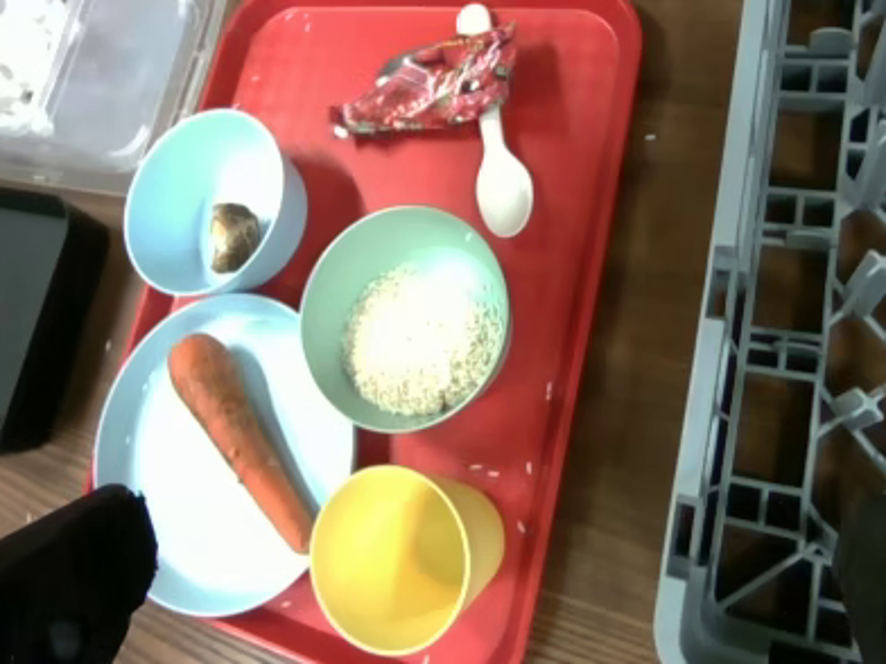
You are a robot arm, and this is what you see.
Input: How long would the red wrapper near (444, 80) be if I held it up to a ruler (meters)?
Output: It measures roughly 0.118 m.
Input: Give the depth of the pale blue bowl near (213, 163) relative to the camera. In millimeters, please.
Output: Approximately 469 mm.
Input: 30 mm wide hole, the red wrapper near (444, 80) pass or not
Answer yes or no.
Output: no
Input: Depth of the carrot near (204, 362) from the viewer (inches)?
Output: Roughly 16.8 in from the viewpoint.
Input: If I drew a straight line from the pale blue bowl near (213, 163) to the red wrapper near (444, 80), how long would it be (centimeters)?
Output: Somewhere around 16.0 cm.
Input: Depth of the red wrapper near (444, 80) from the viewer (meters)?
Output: The red wrapper near (444, 80) sits about 0.437 m away.
